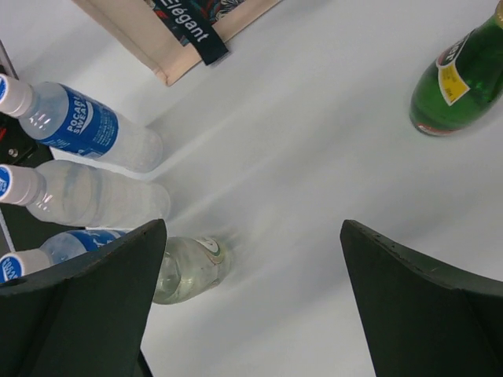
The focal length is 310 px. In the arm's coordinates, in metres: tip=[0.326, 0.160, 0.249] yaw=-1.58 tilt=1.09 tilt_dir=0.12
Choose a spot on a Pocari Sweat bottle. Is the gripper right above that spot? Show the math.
Pocari Sweat bottle: pixel (58, 117)
Where the gripper would land: (298, 238)
Offset right in the picture ≈ -0.203 m
Offset up in the picture ≈ 0.107 m
Picture right, in the arm's axes = (cos(yaw), sin(yaw)) = (cos(-1.58), sin(-1.58)) = (-0.009, -1.000)
Picture up, in the arm's axes = (-sin(yaw), cos(yaw)) = (1.000, -0.009)
Move = offset right × picture right + offset up × picture up = -0.203 × (-0.009, -1.000) + 0.107 × (1.000, -0.009) = (0.109, 0.202) m
Goal = tip + move = (0.326, 0.160) + (0.109, 0.202) = (0.435, 0.362) m
Distance to move = √(0.109² + 0.202²) = 0.230 m
Lined up (within 0.02 m)? 0.230 ≥ 0.02, so no
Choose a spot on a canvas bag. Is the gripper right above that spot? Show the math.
Canvas bag: pixel (149, 27)
Where the gripper would land: (298, 238)
Offset right in the picture ≈ -0.170 m
Offset up in the picture ≈ 0.259 m
Picture right, in the arm's axes = (cos(yaw), sin(yaw)) = (cos(-1.58), sin(-1.58)) = (-0.009, -1.000)
Picture up, in the arm's axes = (-sin(yaw), cos(yaw)) = (1.000, -0.009)
Move = offset right × picture right + offset up × picture up = -0.170 × (-0.009, -1.000) + 0.259 × (1.000, -0.009) = (0.261, 0.168) m
Goal = tip + move = (0.326, 0.160) + (0.261, 0.168) = (0.587, 0.328) m
Distance to move = √(0.261² + 0.168²) = 0.310 m
Lined up (within 0.02 m)? 0.310 ≥ 0.02, so no
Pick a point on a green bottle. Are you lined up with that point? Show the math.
Green bottle: pixel (460, 86)
Where the gripper would land: (298, 238)
Offset right in the picture ≈ 0.145 m
Offset up in the picture ≈ 0.116 m
Picture right, in the arm's axes = (cos(yaw), sin(yaw)) = (cos(-1.58), sin(-1.58)) = (-0.009, -1.000)
Picture up, in the arm's axes = (-sin(yaw), cos(yaw)) = (1.000, -0.009)
Move = offset right × picture right + offset up × picture up = 0.145 × (-0.009, -1.000) + 0.116 × (1.000, -0.009) = (0.115, -0.146) m
Goal = tip + move = (0.326, 0.160) + (0.115, -0.146) = (0.441, 0.014) m
Distance to move = √(0.115² + (-0.146)²) = 0.186 m
Lined up (within 0.02 m)? 0.186 ≥ 0.02, so no
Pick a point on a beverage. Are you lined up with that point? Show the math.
Beverage: pixel (65, 192)
Where the gripper would land: (298, 238)
Offset right in the picture ≈ -0.188 m
Offset up in the picture ≈ 0.036 m
Picture right, in the arm's axes = (cos(yaw), sin(yaw)) = (cos(-1.58), sin(-1.58)) = (-0.009, -1.000)
Picture up, in the arm's axes = (-sin(yaw), cos(yaw)) = (1.000, -0.009)
Move = offset right × picture right + offset up × picture up = -0.188 × (-0.009, -1.000) + 0.036 × (1.000, -0.009) = (0.038, 0.188) m
Goal = tip + move = (0.326, 0.160) + (0.038, 0.188) = (0.364, 0.348) m
Distance to move = √(0.038² + 0.188²) = 0.192 m
Lined up (within 0.02 m)? 0.192 ≥ 0.02, so no
